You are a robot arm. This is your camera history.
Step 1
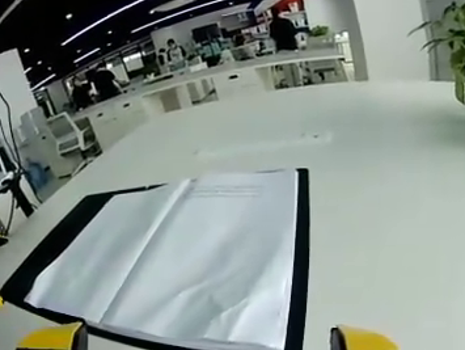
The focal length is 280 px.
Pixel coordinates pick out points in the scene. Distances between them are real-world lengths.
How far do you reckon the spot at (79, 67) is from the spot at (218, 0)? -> 348.4 centimeters
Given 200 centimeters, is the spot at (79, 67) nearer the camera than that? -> Nope
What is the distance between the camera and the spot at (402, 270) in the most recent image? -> 22.2 centimeters
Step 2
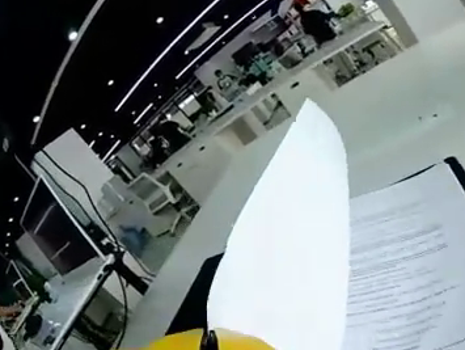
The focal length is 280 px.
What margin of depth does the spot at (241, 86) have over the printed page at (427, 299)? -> 573.0 centimeters
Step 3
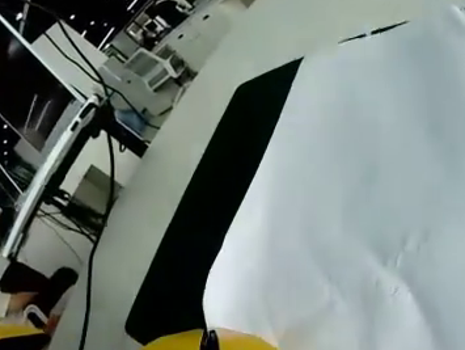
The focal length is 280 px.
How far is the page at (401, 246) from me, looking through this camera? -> 10.1 centimeters
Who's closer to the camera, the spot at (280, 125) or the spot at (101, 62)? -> The spot at (280, 125)
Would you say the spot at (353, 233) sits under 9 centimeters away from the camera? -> Nope
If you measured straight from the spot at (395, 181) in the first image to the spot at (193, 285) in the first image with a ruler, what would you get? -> 31.3 centimeters
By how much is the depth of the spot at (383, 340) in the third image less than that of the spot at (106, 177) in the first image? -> 58.3 centimeters
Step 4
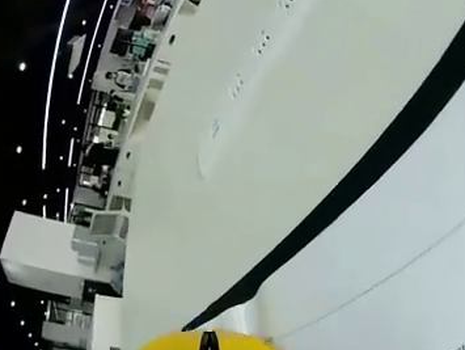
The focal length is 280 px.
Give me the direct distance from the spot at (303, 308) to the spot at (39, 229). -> 480.4 centimeters
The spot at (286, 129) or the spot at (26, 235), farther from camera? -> The spot at (26, 235)
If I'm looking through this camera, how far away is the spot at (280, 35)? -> 17.8 centimeters
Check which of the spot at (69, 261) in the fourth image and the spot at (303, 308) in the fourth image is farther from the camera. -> The spot at (69, 261) in the fourth image
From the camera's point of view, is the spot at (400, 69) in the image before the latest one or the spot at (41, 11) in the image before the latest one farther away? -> The spot at (41, 11) in the image before the latest one
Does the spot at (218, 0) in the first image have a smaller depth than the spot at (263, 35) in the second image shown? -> Nope
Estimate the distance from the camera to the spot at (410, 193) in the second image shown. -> 29.1 centimeters
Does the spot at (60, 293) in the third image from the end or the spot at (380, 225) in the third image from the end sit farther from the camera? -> The spot at (60, 293) in the third image from the end
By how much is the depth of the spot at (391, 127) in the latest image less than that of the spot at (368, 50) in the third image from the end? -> 341.4 centimeters
